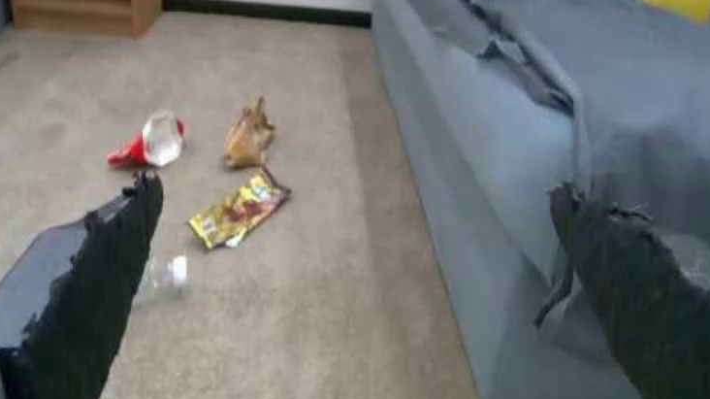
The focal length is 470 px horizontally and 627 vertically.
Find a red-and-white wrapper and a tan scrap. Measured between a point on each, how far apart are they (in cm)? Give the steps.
Red-and-white wrapper: pixel (146, 140), depth ≈ 94.1 cm
Tan scrap: pixel (248, 136), depth ≈ 101.9 cm
Gap in the image plane ≈ 19.3 cm
Depth gap = 101.9 - 94.1 = 7.8 cm
Straight-line distance = √(gap in the image plane² + depth gap²) = √(19.3² + 7.8²) = 20.8 cm
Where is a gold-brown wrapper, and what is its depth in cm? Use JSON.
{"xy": [238, 210], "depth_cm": 85.2}
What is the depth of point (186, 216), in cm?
84.9
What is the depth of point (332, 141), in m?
1.118
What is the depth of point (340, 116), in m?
1.226
